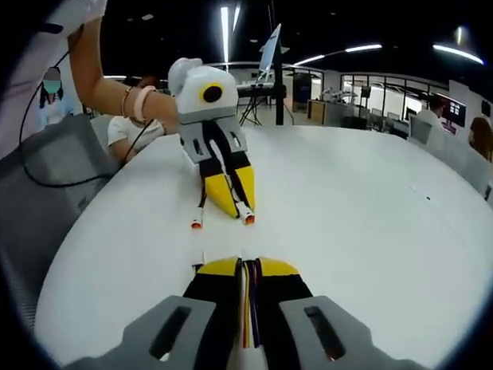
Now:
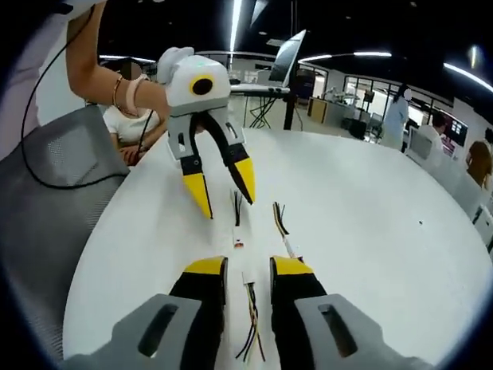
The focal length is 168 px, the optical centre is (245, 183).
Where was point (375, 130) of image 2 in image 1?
[376, 125]
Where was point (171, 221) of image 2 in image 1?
[141, 209]
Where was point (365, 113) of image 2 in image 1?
[365, 109]
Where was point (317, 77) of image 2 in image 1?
[313, 80]
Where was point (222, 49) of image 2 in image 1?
[217, 60]
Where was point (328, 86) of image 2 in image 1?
[325, 87]
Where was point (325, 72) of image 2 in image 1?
[320, 73]
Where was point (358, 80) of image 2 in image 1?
[354, 77]
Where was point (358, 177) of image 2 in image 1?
[352, 159]
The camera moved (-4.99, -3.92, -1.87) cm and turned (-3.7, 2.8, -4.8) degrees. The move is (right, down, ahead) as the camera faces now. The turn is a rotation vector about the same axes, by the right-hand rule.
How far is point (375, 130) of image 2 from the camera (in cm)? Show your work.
Match in image 1: (376, 125)
Lens distortion: too large to triangulate
Estimated depth: about 386.8 cm
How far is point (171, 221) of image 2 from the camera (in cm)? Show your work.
Match in image 1: (141, 209)
Lens distortion: too large to triangulate
Estimated depth: about 19.8 cm
